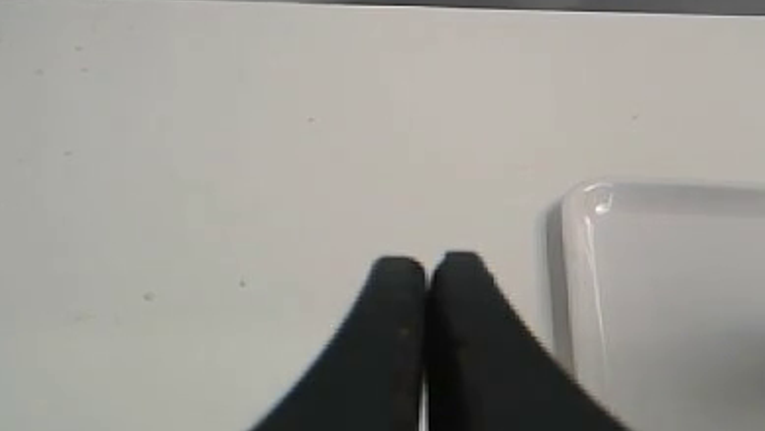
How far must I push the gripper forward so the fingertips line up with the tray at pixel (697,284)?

About 11 inches

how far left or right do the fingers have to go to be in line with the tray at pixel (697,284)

Right: 5 inches

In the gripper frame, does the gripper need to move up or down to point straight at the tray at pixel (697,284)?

Down

